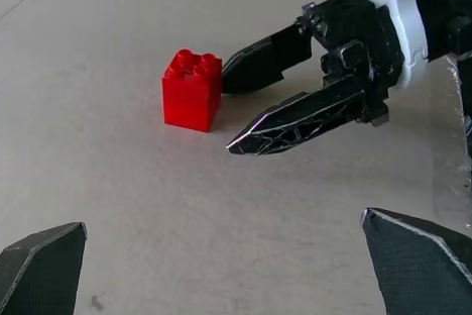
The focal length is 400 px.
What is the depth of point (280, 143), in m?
0.22
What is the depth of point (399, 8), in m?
0.20
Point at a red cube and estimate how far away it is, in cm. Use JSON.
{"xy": [192, 81], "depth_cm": 24.9}
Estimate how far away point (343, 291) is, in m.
0.19
